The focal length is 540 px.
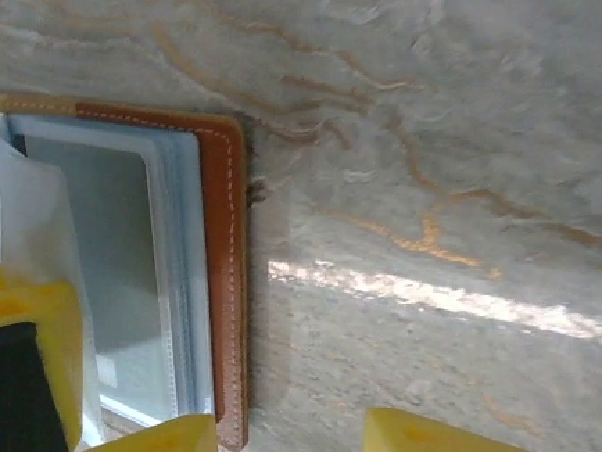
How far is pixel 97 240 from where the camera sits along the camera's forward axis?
6.08 inches

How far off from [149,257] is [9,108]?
0.069 metres

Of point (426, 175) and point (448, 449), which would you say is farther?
point (426, 175)

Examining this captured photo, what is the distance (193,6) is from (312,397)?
11.2 cm

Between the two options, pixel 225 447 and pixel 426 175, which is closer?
pixel 426 175

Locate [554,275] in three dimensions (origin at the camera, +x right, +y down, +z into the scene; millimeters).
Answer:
(55, 11, 119)

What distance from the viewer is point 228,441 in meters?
0.174

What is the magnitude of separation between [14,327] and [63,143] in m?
0.063

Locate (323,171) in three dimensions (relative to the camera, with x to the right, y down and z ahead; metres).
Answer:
(0.006, -0.013, 0.133)

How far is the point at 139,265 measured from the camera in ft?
0.493

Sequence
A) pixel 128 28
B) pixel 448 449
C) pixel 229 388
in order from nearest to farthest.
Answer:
1. pixel 448 449
2. pixel 128 28
3. pixel 229 388

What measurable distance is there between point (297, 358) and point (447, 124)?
79 millimetres

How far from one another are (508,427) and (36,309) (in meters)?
0.117

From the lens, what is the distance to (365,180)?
0.130 metres

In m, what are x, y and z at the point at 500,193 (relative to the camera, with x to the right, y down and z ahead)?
(0.043, -0.007, 0.118)

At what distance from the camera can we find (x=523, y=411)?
133 millimetres

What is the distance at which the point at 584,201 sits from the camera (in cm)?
11.2

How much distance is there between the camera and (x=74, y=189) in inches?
6.04

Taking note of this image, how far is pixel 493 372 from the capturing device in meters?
0.133

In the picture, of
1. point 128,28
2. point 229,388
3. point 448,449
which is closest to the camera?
point 448,449

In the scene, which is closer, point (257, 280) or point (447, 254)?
point (447, 254)

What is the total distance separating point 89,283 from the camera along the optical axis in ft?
0.530
